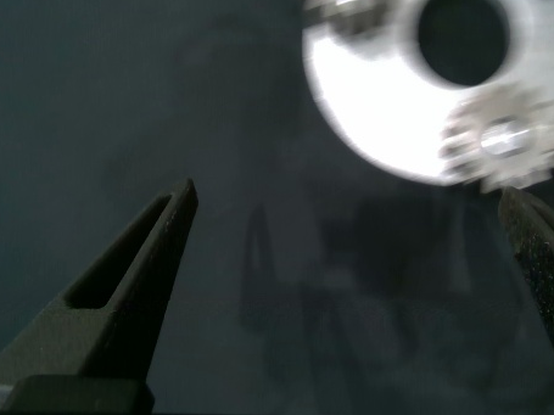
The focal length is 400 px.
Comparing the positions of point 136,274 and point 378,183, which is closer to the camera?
point 136,274

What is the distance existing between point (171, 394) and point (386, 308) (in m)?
0.118

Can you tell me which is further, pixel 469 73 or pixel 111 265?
pixel 469 73

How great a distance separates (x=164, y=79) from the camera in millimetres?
209

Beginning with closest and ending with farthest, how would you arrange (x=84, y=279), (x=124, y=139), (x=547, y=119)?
(x=84, y=279), (x=547, y=119), (x=124, y=139)

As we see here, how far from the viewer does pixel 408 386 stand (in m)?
0.183

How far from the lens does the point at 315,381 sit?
7.51 inches

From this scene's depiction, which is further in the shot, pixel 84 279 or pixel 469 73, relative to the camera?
pixel 469 73

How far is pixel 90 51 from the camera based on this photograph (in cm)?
21.7

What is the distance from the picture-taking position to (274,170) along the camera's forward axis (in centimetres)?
19.7

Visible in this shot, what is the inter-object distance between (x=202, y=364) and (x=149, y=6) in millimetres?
186

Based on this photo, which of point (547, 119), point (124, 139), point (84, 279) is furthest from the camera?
point (124, 139)

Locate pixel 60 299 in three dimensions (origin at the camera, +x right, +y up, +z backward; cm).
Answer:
(-4.2, -1.8, -8.1)

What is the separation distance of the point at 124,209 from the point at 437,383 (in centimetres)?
17.8

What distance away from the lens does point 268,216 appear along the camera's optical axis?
0.197m

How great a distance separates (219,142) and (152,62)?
5.6 cm

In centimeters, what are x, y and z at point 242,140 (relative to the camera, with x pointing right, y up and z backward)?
(-1.6, 3.3, -20.0)

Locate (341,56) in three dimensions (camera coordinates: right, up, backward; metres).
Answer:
(0.031, 0.071, -0.184)

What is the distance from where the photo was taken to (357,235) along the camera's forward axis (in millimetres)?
189

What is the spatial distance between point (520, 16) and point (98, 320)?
0.204 meters

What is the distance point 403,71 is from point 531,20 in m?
0.062

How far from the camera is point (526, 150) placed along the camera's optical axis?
164mm

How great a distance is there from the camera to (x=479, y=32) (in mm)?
177
